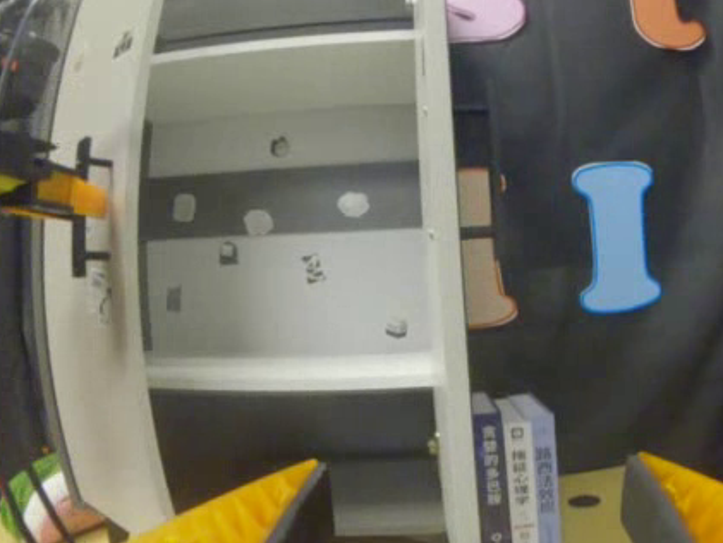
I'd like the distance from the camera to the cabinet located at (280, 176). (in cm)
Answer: 93.1 cm
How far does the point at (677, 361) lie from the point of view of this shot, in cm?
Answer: 93.3 cm
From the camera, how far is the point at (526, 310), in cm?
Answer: 97.5 cm
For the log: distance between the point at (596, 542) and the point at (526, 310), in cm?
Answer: 48.5 cm
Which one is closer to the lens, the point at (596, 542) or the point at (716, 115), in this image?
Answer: the point at (596, 542)
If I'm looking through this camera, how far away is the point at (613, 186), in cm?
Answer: 93.4 cm
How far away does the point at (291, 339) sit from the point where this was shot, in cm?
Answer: 93.7 cm
